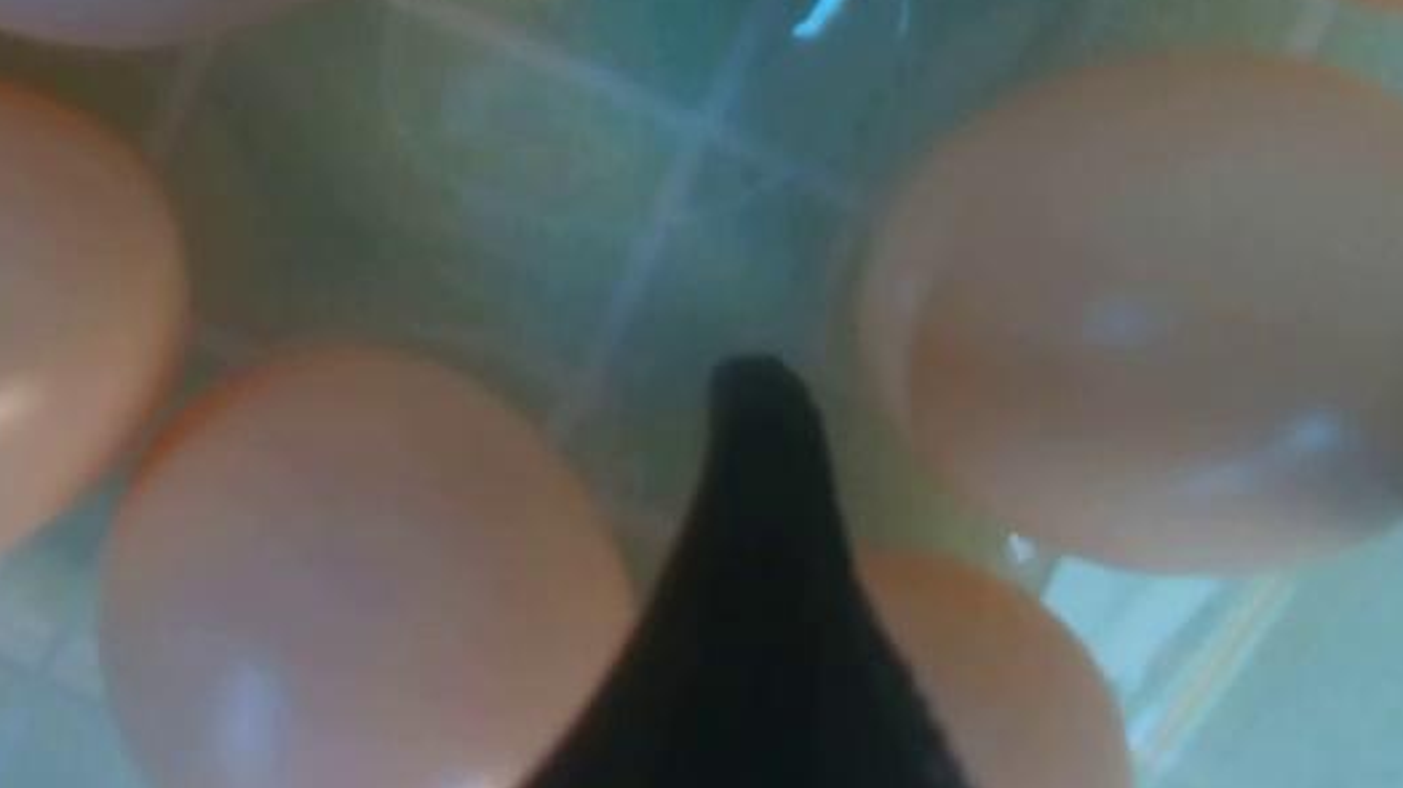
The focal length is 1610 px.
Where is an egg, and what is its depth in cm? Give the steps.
Position in the image: (1142, 313)
Opposite edges: (1141, 60), (1141, 567)
Apparent size = 567 - 60 = 507 px
Physical size ≈ 4.2 cm
Depth = focal length × physical size / apparent size = 1610 × 4.2 / 507 = 13.3 cm
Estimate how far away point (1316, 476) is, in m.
0.12
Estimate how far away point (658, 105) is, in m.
0.16
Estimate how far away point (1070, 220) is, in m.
0.13
